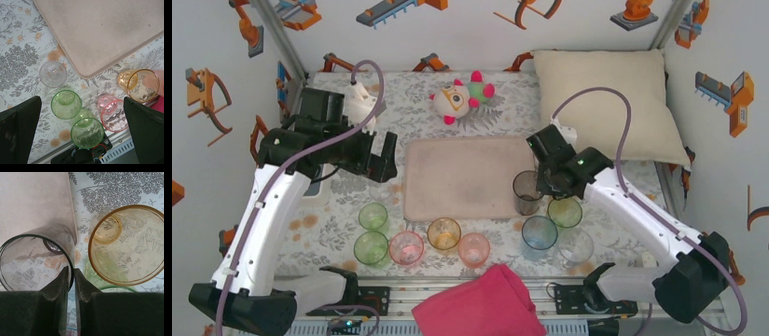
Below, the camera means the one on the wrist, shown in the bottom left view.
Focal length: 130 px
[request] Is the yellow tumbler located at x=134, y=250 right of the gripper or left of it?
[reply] Right.
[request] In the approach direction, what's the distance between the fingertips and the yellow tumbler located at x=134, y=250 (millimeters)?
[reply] 102mm.
